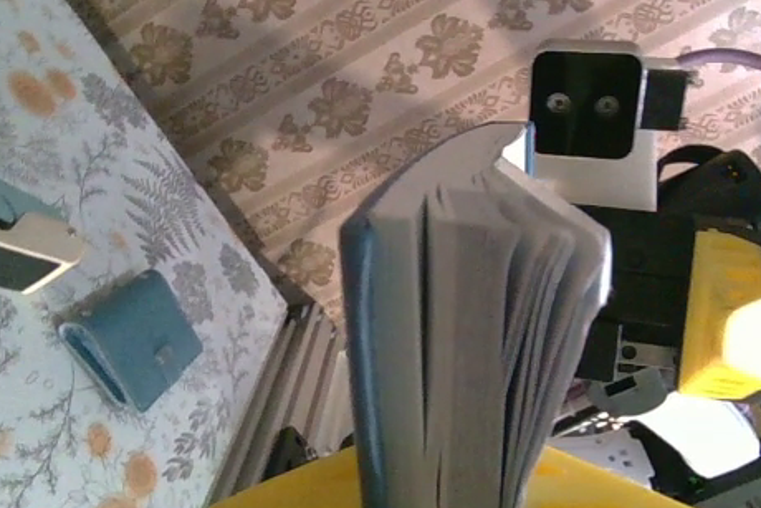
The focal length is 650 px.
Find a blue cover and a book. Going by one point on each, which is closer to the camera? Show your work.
Blue cover: at (136, 343), depth ≈ 45.3 cm
Book: at (475, 273), depth ≈ 5.8 cm
Compare the depths: 5.8 < 45.3
Closer to the camera: book
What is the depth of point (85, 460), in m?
0.394
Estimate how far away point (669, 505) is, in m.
0.070
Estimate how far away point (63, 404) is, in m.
0.399
